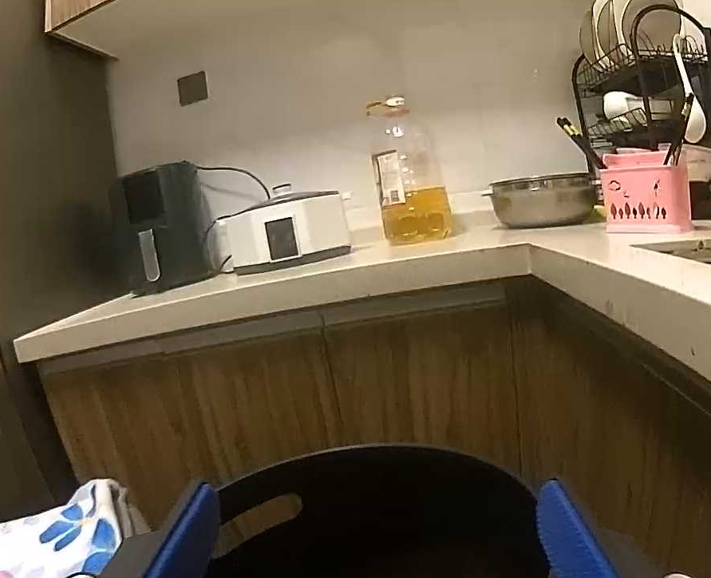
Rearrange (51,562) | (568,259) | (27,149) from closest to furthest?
1. (51,562)
2. (568,259)
3. (27,149)

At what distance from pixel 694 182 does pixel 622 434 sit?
2.157 feet

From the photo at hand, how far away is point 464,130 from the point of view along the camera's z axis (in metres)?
1.24

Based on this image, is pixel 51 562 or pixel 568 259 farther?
pixel 568 259

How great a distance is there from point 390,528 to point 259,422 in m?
0.53

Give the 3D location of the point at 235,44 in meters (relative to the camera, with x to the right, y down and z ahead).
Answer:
(-0.339, -0.704, 1.253)

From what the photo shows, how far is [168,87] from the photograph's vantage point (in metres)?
1.29

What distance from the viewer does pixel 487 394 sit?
76.7 cm

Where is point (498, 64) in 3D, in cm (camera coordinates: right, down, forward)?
(37.3, -62.0, 120.1)

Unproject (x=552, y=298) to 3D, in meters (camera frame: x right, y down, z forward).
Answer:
(0.292, 0.008, 0.695)

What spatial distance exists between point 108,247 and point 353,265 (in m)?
0.82

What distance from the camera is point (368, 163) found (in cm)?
126.8

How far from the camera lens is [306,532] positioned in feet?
1.06

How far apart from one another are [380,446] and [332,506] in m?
0.06

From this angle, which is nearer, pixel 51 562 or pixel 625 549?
pixel 625 549

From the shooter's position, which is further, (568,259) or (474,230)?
(474,230)

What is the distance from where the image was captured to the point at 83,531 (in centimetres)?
39.8

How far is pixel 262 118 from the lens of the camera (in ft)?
4.19

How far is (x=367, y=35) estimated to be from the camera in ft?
4.01

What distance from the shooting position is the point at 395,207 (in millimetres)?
1063

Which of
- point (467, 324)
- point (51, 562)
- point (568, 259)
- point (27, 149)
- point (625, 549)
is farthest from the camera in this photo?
point (27, 149)

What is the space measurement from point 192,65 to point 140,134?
9.85 inches

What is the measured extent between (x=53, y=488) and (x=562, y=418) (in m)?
0.98
